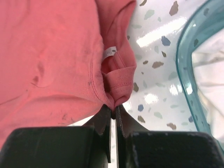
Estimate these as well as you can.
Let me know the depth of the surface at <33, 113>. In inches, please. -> 12.1
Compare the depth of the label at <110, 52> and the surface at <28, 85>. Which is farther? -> surface at <28, 85>
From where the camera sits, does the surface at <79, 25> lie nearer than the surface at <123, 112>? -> nope
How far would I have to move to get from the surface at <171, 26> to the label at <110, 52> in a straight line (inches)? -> 4.6
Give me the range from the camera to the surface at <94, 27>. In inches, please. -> 9.1
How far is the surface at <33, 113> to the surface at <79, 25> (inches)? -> 8.5
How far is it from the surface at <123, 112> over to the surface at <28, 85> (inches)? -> 12.0
